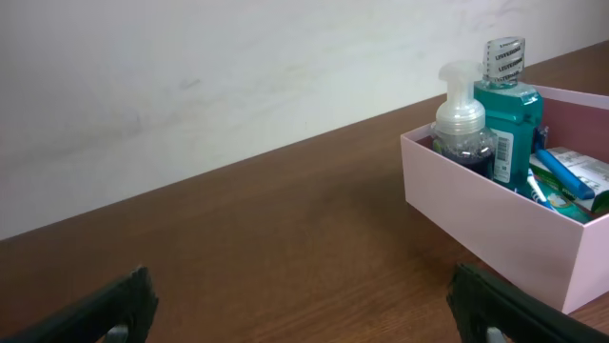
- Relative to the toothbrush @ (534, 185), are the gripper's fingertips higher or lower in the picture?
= lower
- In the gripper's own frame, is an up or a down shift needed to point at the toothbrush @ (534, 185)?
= down
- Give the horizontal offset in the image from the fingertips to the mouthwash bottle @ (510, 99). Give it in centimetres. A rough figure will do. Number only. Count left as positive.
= -19
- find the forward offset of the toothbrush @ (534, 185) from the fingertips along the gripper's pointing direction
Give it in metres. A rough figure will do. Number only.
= 0.21
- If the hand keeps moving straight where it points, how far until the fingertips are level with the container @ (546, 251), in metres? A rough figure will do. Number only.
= 0.10
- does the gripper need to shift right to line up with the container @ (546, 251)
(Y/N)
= Y
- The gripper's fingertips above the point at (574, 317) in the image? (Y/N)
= Y
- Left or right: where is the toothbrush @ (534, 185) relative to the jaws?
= right
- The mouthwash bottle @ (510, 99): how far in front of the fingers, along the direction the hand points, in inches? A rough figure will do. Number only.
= 8
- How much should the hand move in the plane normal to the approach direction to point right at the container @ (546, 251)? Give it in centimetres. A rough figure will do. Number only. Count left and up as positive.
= [-17, -7]
